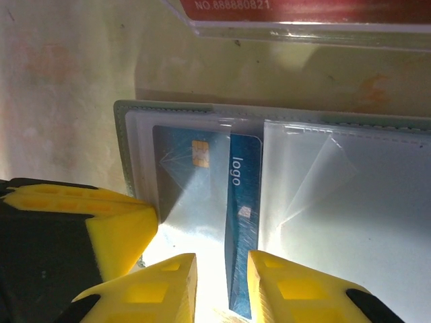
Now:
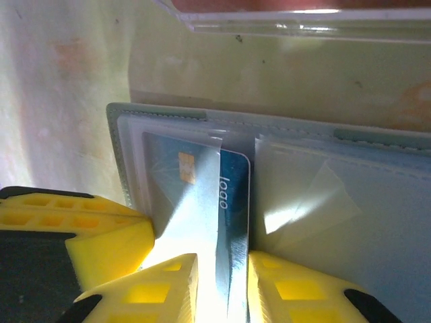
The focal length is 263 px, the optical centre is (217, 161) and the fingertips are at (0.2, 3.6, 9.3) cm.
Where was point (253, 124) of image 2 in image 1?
[255, 114]
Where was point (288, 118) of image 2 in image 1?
[284, 108]
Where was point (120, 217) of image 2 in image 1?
[127, 204]
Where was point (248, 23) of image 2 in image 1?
[247, 30]
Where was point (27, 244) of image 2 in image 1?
[51, 222]
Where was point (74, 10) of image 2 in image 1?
[76, 15]
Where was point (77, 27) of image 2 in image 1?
[78, 30]
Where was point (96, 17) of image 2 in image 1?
[100, 21]
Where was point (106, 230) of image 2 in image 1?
[118, 213]
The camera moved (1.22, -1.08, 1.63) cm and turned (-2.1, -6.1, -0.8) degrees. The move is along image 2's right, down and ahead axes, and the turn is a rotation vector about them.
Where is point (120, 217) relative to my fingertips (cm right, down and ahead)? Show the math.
Same point in image 1: (127, 204)
Lens distortion: small
With the camera's turn undone = (127, 204) rotated by (2.1, 6.1, 0.8) degrees = (157, 192)
Disparity in x = 157 - 120 = 37 px
Pixels from centre = 157 - 217 = -60 px
Depth = (focal length × move right - pixels from centre × move ahead) / disparity = (263 × 1.22 - (-60) × 1.63) / 37 = (320.86 - (-97.8)) / 37 = 418.66 / 37 = 11.3 cm
Right of the camera = (x - centre x) × depth / focal length = (120 - 217) × 11.3 / 263 = -4.2 cm
Down from the camera = (y - centre y) × depth / focal length = (217 - 161) × 11.3 / 263 = 2.4 cm
Offset = (right, down, depth) - fingertips = (-4.2, 2.4, 11.3) - (0.2, 3.6, 9.3) = (-4.4, -1.2, 2.0) cm
Between the fingers? no
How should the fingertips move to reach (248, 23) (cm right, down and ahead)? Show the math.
Same point in image 1: (247, 30)
Lens distortion: small
With the camera's turn undone = (247, 30) rotated by (2.1, 6.1, 0.8) degrees = (279, 16)
Disparity in x = 279 - 248 = 31 px
Pixels from centre = 279 - 217 = 62 px
Depth = (focal length × move right - pixels from centre × move ahead) / disparity = (263 × 1.22 - 62 × 1.63) / 31 = (320.86 - 101.06) / 31 = 219.8 / 31 = 7.1 cm
Right of the camera = (x - centre x) × depth / focal length = (248 - 217) × 7.1 / 263 = 0.8 cm
Down from the camera = (y - centre y) × depth / focal length = (23 - 161) × 7.1 / 263 = -3.7 cm
Offset = (right, down, depth) - fingertips = (0.8, -3.7, 7.1) - (0.2, 3.6, 9.3) = (0.6, -7.3, -2.2) cm
Between the fingers? no
